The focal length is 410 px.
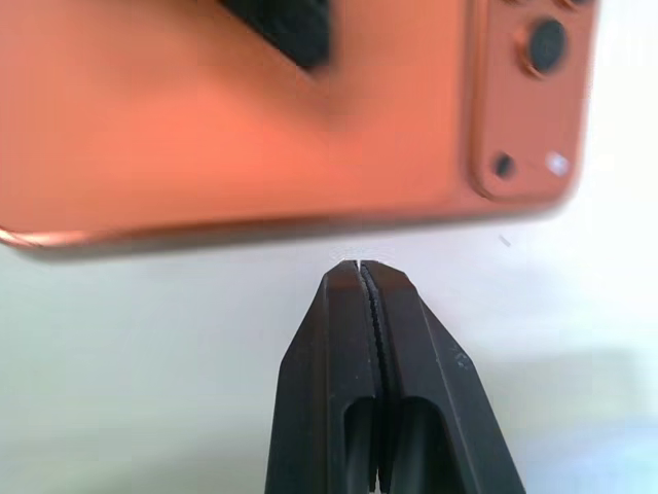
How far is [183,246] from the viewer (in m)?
0.104

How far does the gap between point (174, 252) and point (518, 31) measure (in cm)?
13.1

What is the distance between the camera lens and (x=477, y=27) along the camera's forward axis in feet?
0.434

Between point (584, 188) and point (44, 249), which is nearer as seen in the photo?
point (44, 249)

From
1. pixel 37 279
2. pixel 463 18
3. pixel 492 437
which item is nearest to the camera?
pixel 492 437

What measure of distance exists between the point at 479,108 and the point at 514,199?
3.2cm

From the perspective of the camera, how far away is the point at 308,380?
61 mm

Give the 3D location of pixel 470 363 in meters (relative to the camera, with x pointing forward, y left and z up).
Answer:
(0.065, -0.023, -0.019)

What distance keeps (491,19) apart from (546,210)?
6.7cm

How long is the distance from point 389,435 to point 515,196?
103 millimetres

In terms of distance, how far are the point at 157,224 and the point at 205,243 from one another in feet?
0.042

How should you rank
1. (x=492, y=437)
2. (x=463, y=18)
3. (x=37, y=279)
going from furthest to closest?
(x=463, y=18)
(x=37, y=279)
(x=492, y=437)

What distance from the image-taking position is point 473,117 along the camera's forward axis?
134 mm

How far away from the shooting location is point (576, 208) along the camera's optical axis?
14.5 cm

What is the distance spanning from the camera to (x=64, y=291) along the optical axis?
3.83 inches

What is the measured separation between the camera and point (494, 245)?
0.132m

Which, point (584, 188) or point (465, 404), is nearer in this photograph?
point (465, 404)

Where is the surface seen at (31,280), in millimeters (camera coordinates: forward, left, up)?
(96, 70, -8)

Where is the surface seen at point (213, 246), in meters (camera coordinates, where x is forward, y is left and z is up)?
(0.105, 0.028, 0.000)

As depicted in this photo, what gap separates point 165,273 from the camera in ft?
0.336

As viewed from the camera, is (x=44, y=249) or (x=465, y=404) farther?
(x=44, y=249)

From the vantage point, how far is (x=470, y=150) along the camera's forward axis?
13.3 centimetres
